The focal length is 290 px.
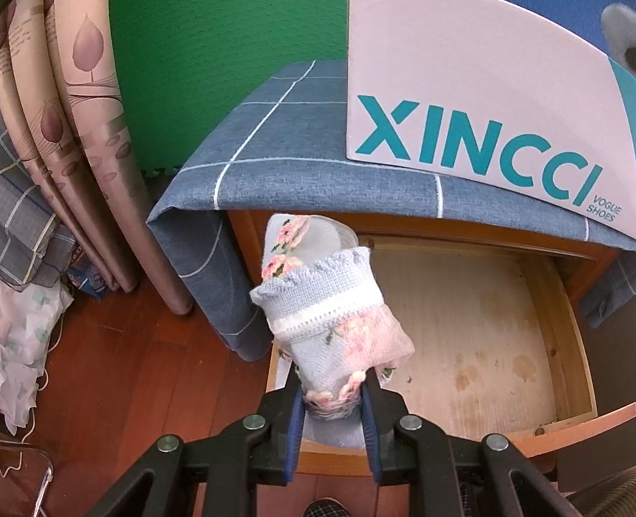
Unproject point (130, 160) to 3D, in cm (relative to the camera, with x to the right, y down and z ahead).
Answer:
(-30.3, -16.6, 37.2)

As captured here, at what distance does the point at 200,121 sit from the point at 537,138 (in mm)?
643

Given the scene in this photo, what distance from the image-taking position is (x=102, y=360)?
22.29 inches

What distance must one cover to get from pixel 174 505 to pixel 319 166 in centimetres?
16.2

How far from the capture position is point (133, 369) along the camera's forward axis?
1.817 feet

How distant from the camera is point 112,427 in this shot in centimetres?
45.3

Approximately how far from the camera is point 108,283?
658mm

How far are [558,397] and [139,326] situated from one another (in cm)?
87.6

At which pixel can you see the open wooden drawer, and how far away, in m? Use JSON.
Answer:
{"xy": [573, 342], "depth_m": 0.233}

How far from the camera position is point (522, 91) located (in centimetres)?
10.0

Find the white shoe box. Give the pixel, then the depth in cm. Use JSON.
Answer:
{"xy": [499, 86], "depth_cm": 10.3}

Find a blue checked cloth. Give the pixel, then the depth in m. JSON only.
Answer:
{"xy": [262, 156], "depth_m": 0.169}

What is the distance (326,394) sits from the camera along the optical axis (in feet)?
0.27

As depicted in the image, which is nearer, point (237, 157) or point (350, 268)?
point (350, 268)

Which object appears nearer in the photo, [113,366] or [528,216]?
[528,216]

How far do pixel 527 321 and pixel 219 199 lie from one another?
398 millimetres

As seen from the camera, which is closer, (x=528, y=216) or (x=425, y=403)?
(x=528, y=216)

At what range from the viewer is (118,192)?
0.37 metres

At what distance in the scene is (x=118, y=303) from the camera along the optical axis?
0.69 metres

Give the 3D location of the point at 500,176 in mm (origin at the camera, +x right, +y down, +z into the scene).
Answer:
(108, -53, 142)
